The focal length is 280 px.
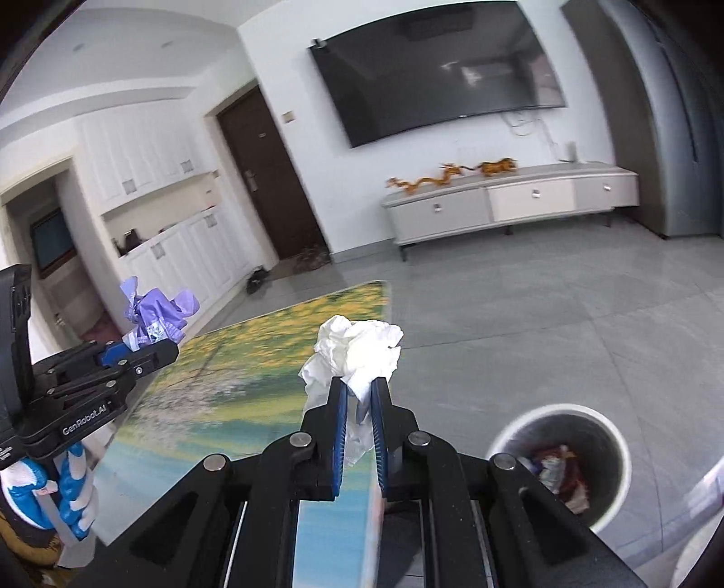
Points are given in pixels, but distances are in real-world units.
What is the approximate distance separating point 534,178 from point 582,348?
1105mm

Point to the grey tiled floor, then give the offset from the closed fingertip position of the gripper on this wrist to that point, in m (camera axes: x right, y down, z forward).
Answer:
(520, 317), offset (0.636, -0.027, 0.825)

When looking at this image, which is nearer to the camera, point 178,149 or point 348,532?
point 348,532

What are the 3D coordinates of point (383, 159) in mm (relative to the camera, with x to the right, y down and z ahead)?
(181, -1068, 1699)

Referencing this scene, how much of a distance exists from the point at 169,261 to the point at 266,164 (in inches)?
56.27

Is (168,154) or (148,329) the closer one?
(148,329)

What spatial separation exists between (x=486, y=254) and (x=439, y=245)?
0.418 m

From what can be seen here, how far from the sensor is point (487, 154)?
1474mm

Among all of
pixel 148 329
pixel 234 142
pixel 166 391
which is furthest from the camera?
pixel 234 142

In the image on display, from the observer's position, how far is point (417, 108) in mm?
1393

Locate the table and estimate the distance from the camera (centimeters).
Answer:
[254,370], 43.3 centimeters

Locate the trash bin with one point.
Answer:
[616,447]

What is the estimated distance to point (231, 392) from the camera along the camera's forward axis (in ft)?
1.310

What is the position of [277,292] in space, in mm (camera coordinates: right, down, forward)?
(-655, -184, 2235)

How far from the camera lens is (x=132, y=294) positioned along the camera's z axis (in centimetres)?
16.3

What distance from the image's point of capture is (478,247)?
62.62 inches

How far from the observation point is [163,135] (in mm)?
1806

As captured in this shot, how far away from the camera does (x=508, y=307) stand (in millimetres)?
1034

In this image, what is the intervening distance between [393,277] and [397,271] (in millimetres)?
74

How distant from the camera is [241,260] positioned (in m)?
2.783
